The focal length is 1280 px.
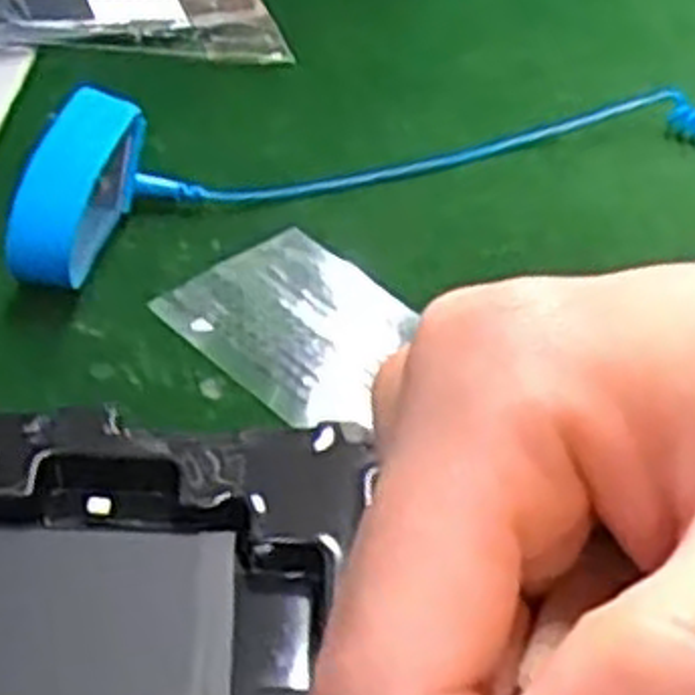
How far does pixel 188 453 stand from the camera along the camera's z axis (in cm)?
27.2

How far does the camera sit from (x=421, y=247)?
1.339 ft

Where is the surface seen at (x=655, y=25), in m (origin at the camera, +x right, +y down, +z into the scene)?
(0.128, -0.134, 0.529)

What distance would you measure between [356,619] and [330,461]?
0.130 meters

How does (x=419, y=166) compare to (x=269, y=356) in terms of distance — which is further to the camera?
(x=419, y=166)

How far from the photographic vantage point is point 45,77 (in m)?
0.451

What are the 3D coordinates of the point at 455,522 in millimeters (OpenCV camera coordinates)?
(12, 20, 146)

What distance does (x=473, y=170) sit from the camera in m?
0.440

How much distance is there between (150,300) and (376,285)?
0.224 feet

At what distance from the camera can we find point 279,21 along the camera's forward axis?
493 millimetres

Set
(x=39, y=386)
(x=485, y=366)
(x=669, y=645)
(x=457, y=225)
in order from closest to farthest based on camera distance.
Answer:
(x=669, y=645)
(x=485, y=366)
(x=39, y=386)
(x=457, y=225)

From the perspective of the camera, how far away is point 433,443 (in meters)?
0.151

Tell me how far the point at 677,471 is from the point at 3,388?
0.761ft

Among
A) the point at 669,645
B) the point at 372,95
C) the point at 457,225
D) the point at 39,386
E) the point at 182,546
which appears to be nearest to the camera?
the point at 669,645

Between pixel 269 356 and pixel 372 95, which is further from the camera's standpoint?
pixel 372 95

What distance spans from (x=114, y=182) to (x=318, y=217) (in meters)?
0.068

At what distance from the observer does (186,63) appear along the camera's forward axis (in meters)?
0.464

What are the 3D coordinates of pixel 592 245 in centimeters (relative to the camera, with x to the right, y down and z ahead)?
(8.0, -3.3, 41.9)

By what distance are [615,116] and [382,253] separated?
4.59 inches

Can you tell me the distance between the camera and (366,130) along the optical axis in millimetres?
452

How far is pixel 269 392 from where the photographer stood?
358 mm

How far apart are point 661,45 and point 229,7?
0.577 ft

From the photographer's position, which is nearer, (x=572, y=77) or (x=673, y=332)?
(x=673, y=332)
